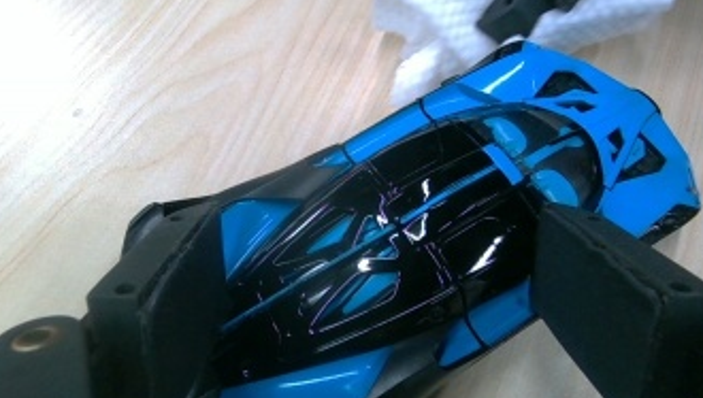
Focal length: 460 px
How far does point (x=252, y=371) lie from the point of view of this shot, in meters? 0.085
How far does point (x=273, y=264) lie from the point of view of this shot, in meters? 0.099
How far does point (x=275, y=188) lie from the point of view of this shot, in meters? 0.110
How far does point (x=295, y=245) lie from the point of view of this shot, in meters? 0.101
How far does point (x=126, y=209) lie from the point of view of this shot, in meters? 0.137
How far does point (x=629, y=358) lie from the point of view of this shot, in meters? 0.069
